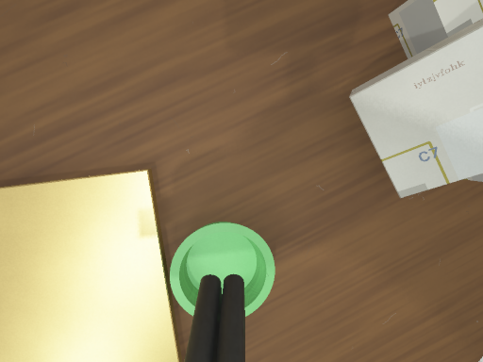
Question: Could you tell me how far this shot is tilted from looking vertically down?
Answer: approx. 10 degrees

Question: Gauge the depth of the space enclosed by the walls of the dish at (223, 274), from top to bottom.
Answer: approx. 12 mm

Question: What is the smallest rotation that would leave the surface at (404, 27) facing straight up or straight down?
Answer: approx. 90 degrees

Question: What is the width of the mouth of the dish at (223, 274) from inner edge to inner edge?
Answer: approx. 43 mm

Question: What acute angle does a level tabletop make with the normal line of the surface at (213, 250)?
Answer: approx. 90 degrees

